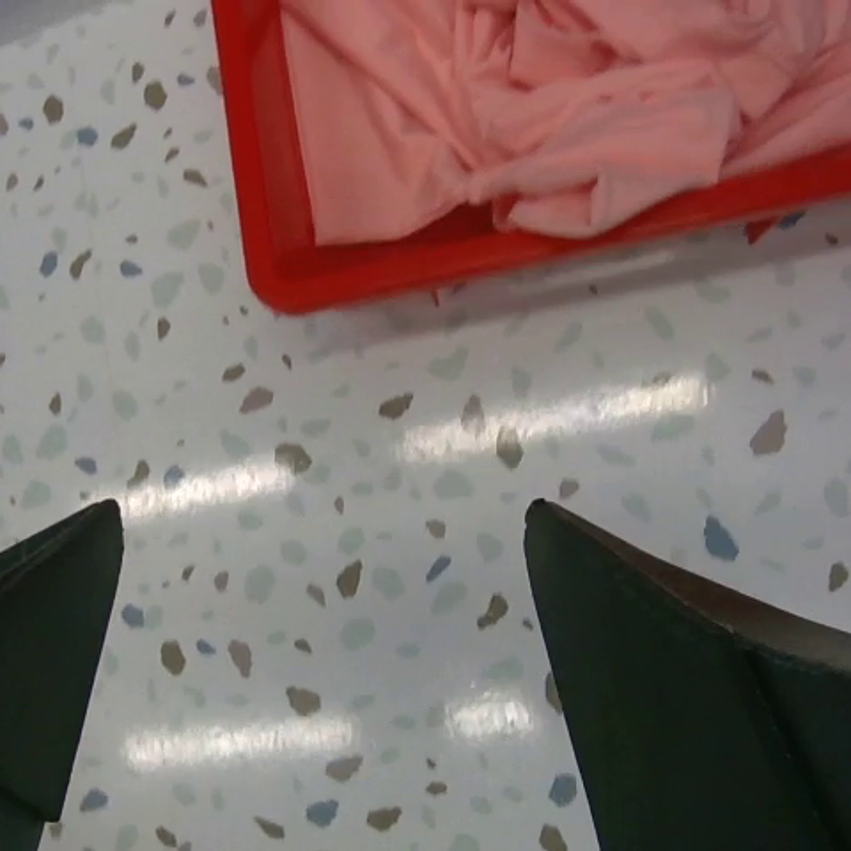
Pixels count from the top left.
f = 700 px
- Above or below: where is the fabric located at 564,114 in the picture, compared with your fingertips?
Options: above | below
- above
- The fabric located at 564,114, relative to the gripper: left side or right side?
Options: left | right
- right
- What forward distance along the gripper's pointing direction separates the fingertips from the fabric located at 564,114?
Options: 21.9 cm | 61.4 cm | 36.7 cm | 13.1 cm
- 21.9 cm
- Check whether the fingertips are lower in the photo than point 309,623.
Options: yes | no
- no
